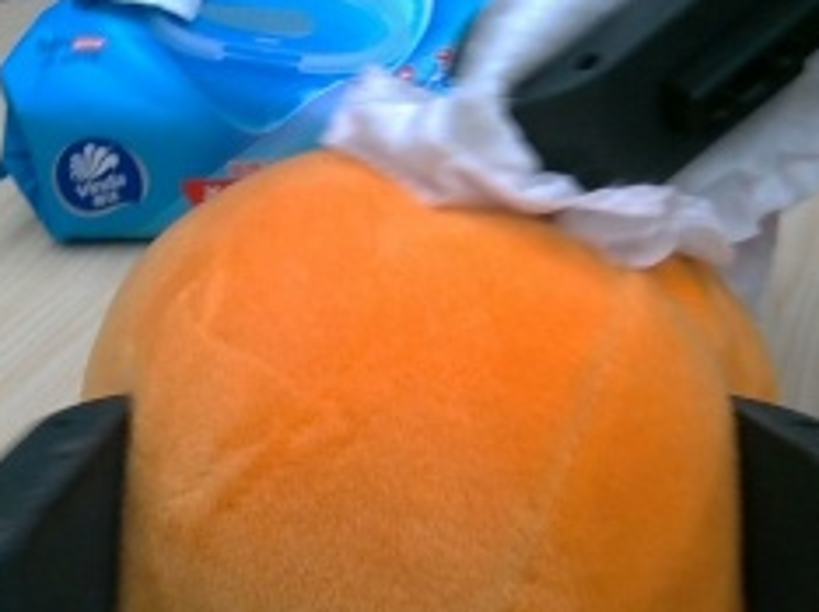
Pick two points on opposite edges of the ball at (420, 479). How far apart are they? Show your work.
Actual span ≈ 6.6 cm
Endpoints: (131, 479), (736, 479)
Apparent span = 736 − 131 = 605 px
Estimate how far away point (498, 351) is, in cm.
7.9
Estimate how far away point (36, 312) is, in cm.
27.2
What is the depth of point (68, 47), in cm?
26.8
